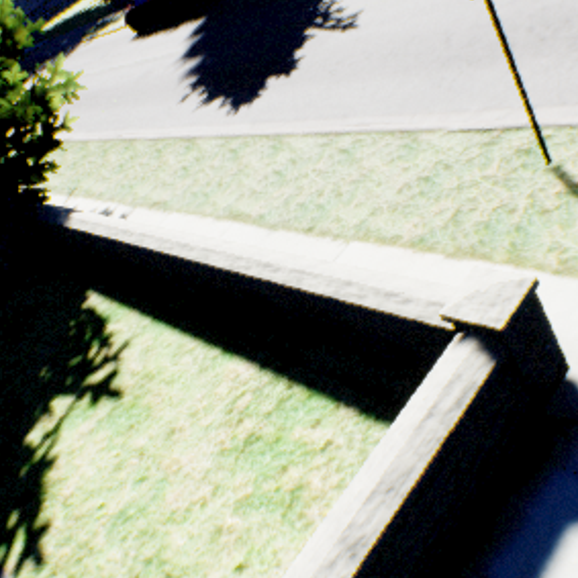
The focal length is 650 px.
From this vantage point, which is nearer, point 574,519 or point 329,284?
point 574,519

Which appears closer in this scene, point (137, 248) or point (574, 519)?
point (574, 519)

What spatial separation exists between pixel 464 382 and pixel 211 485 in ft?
8.46

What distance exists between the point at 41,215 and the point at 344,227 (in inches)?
242

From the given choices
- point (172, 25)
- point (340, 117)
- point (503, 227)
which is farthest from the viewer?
point (172, 25)

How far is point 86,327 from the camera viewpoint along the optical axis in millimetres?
8886

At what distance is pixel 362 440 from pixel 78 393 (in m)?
4.01

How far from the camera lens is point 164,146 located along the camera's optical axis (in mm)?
12743

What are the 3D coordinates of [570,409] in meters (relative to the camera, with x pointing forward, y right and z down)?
(4.35, 1.80, 0.75)

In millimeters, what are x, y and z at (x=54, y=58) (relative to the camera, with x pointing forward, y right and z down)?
(34834, -13042, -12880)

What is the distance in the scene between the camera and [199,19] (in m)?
21.5

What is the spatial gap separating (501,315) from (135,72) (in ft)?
61.7

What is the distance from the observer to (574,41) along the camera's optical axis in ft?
25.9

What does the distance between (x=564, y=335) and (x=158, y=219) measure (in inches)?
270

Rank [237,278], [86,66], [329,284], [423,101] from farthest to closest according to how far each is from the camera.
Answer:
[86,66]
[423,101]
[237,278]
[329,284]

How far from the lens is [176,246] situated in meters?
7.35

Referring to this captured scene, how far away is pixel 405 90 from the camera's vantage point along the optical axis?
930cm

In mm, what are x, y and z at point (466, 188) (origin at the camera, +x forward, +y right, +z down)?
(6636, 1792, -1039)

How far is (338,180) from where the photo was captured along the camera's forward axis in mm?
8110

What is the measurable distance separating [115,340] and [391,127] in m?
4.47

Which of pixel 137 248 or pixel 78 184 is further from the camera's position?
pixel 78 184

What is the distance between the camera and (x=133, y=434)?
21.8 feet

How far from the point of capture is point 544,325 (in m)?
4.28
